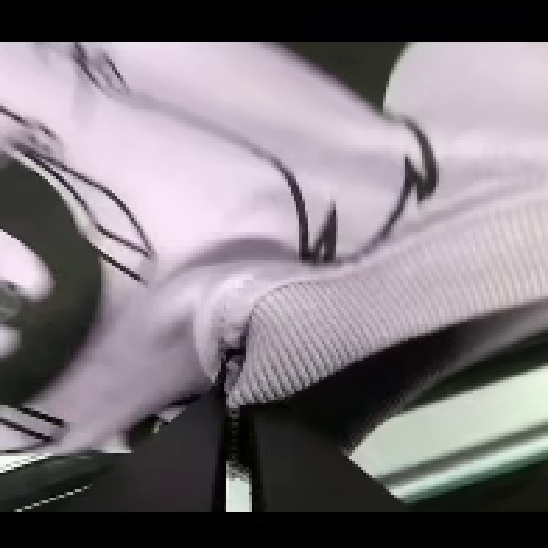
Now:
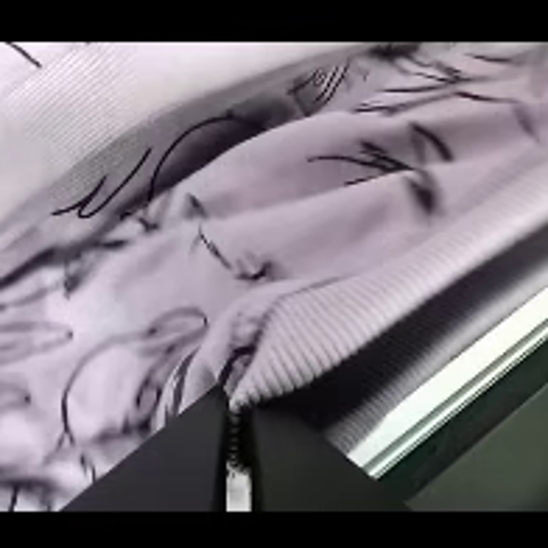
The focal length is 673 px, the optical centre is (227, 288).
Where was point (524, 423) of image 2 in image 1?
out of view
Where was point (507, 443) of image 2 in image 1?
out of view
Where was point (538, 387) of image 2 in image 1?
out of view
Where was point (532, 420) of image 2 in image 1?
out of view
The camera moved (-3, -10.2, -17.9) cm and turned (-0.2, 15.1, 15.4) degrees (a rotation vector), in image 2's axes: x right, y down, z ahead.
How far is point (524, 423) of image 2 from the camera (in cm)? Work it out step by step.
Same point in image 1: out of view, so can't triangulate
Depth ≈ 49.8 cm
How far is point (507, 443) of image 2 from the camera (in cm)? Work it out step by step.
Same point in image 1: out of view, so can't triangulate
Depth ≈ 49.1 cm
